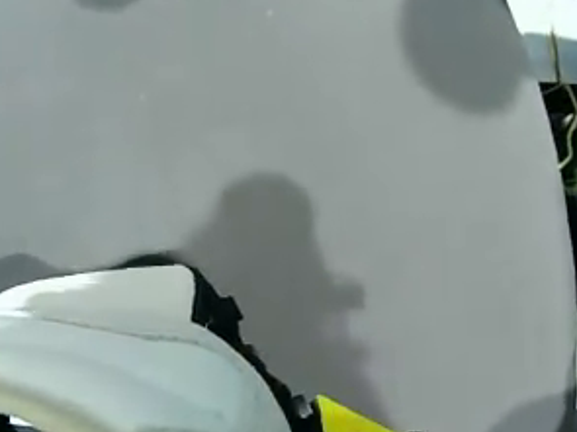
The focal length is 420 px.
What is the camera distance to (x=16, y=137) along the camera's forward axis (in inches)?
10.45

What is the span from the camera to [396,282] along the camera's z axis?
0.306 meters

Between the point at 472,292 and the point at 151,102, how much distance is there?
0.963 feet

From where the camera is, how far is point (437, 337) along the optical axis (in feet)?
1.011

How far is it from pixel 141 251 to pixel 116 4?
201mm

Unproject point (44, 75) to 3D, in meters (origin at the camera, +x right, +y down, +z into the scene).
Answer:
(-0.192, -0.114, 0.272)

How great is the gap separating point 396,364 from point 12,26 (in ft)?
1.399

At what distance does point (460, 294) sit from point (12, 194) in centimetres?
36.2

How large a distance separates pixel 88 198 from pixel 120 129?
0.054 meters

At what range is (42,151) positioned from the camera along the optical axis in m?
0.269

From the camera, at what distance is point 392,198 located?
0.310 meters

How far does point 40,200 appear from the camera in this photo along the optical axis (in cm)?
26.6

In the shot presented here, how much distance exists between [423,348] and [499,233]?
120mm

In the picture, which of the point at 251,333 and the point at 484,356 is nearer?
the point at 251,333

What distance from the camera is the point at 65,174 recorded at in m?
0.271

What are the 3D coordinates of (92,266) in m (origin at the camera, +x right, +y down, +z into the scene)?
(-0.139, 0.034, 0.270)

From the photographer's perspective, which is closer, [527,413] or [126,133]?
[126,133]

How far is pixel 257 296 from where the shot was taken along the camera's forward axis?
0.288m

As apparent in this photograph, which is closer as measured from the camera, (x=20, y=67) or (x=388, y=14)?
(x=20, y=67)

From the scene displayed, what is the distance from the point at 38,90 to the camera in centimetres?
27.1

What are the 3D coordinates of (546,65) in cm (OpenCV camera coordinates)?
(46.4, -28.5, 61.3)
